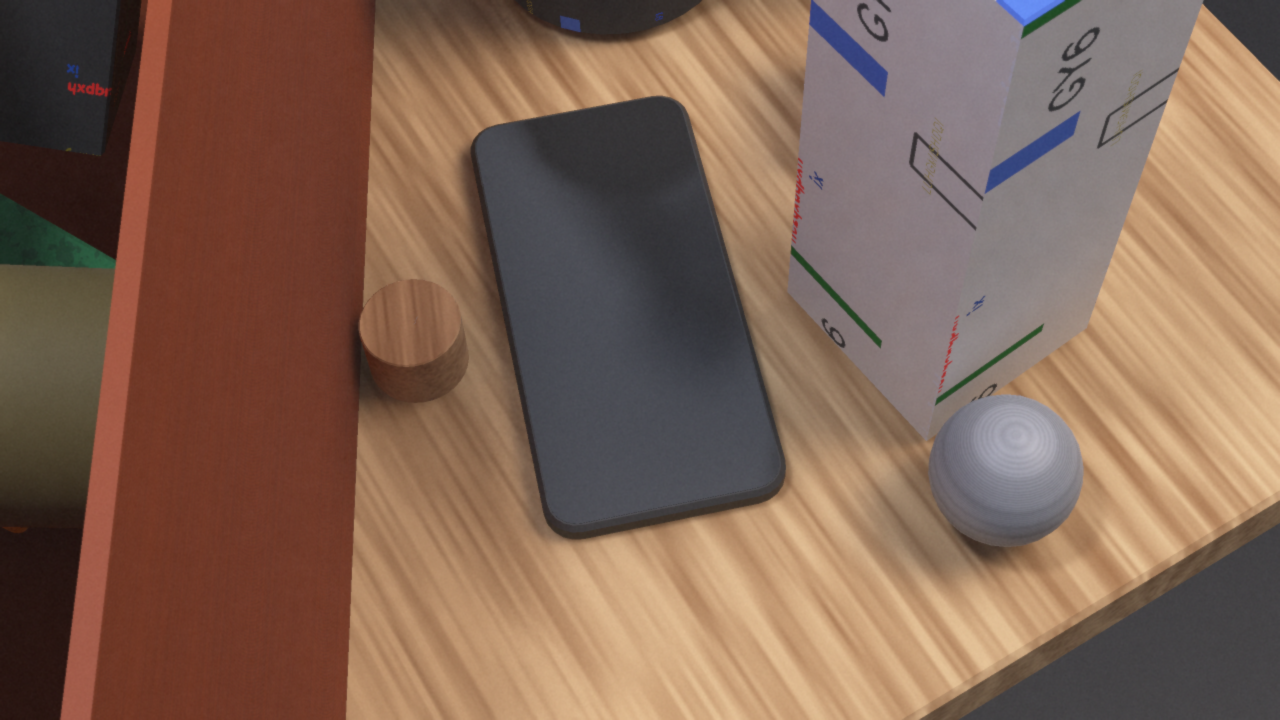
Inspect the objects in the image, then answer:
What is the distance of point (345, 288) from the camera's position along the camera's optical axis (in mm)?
545

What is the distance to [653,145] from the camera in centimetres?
59.6

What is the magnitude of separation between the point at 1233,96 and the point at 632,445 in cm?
23.8

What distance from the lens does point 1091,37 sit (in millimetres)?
411

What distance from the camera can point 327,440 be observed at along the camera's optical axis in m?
0.50

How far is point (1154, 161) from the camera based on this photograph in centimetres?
59.8

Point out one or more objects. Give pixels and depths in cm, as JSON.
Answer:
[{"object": "phone", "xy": [623, 319], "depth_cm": 56.3}, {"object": "ball", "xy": [1005, 470], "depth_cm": 49.9}]

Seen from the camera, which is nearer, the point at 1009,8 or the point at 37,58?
the point at 1009,8

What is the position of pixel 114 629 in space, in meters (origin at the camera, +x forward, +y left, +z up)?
(0.297, 0.084, -0.043)

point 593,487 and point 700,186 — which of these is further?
point 700,186

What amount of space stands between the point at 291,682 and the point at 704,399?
164mm

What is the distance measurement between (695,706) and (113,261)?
0.642 feet

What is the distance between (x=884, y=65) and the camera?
44.5cm

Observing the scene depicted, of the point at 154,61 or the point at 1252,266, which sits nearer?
the point at 154,61

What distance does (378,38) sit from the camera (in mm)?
632

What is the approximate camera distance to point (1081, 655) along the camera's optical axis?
4.198ft

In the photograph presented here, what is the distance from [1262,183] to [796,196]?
167mm

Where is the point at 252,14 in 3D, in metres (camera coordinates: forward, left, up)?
(0.429, 0.090, 0.080)
